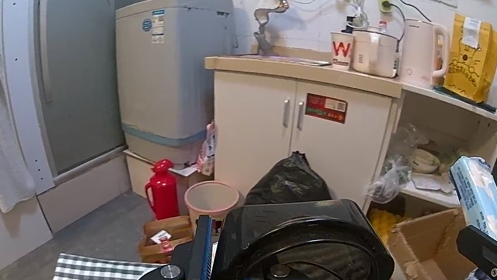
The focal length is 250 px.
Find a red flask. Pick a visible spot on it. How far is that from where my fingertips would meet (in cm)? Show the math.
Where the fingertips would meet: pixel (221, 225), depth ≈ 13.1 cm
Red flask: pixel (162, 185), depth ≈ 105.9 cm
Ahead = object depth - fingertip depth = 105.9 - 13.1 = 92.8 cm
Right of the fingertips ≈ -25.5 cm
Down from the fingertips ≈ 7.8 cm
Straight-line distance = sqrt(ahead^2 + right^2 + down^2) = sqrt(92.8^2 + (-25.5)^2 + 7.8^2) = 96.6 cm
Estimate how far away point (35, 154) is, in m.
0.944
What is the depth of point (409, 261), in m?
0.278
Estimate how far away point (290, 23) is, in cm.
110.2
